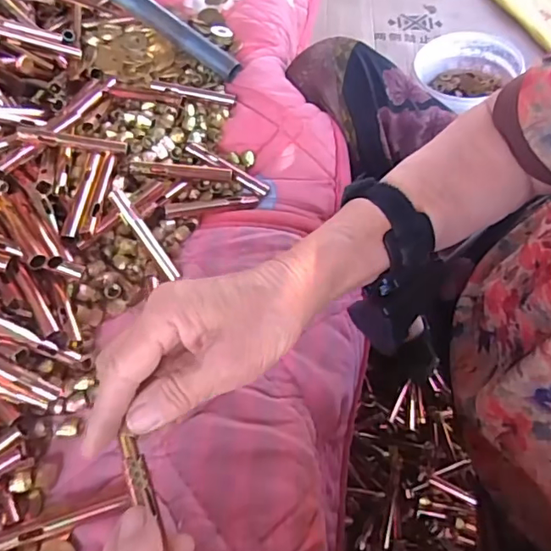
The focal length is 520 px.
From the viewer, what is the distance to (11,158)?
0.41 metres

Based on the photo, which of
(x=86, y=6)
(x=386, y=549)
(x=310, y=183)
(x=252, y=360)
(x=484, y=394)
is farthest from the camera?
(x=386, y=549)

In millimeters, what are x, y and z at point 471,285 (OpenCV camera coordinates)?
(182, 8, 477)

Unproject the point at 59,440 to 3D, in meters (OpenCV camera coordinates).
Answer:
(-0.143, 0.107, 0.358)

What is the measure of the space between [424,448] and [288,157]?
0.44m

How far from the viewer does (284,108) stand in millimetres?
485

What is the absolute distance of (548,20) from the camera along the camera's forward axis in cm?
135.6

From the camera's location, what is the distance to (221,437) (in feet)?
1.14

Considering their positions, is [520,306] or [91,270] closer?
[520,306]

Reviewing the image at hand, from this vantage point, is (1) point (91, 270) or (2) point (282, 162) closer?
(1) point (91, 270)

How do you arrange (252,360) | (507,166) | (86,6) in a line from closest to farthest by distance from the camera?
(252,360) < (507,166) < (86,6)

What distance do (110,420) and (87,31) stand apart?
46.9cm

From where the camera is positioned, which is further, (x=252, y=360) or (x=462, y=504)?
(x=462, y=504)

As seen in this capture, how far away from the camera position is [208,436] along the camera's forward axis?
349mm

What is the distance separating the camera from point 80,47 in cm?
53.7

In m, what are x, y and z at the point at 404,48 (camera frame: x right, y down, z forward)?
(0.350, -0.614, 1.331)

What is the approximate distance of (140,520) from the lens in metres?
0.25

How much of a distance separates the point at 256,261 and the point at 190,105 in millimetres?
173

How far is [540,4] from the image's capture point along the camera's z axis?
139.3 cm

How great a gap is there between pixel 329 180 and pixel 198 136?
12.6 centimetres

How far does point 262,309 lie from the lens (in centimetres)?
26.6

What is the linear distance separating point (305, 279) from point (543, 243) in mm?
170

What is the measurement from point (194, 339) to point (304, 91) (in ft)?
1.10
